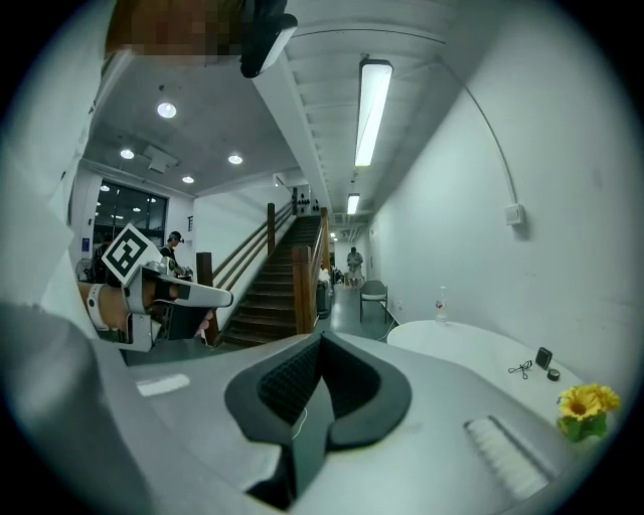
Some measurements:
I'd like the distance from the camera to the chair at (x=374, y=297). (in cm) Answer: 257.7 cm
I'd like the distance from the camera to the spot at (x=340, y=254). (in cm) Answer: 449.4 cm
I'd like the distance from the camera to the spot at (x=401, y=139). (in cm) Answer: 147.2 cm
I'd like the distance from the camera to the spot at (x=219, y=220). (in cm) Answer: 223.9 cm
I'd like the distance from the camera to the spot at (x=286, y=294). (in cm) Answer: 257.7 cm
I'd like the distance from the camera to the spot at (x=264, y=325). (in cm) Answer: 202.7 cm
